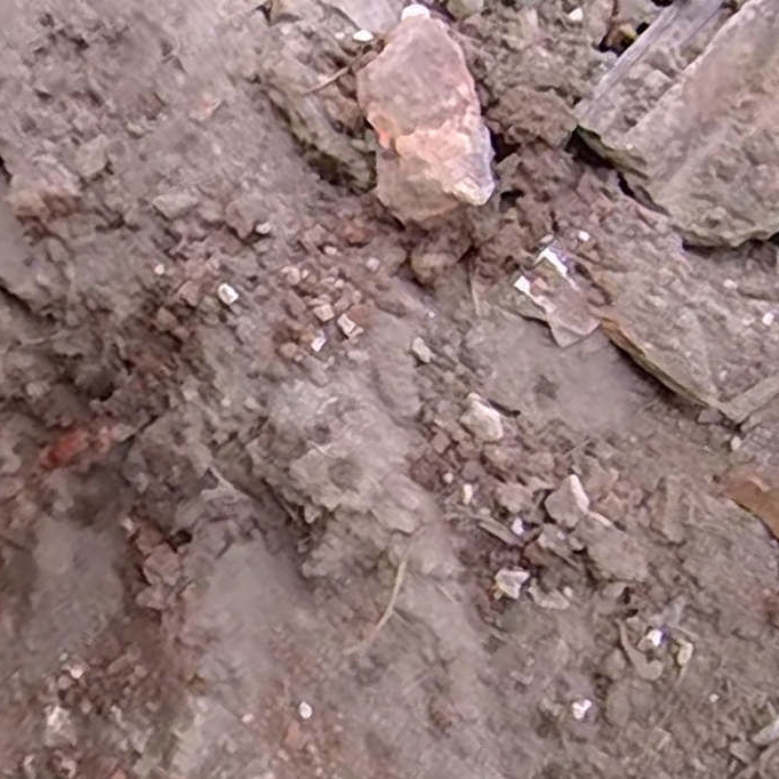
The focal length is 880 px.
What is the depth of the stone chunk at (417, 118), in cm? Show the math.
Opposite edges: (400, 20), (444, 216)
Real size ≈ 10.7 cm
Apparent size = √((444 − 400)² + (216 − 20)²) = 201 px
Distance = focal length × real size / apparent size = 880 × 10.7 / 201 = 46.8 cm
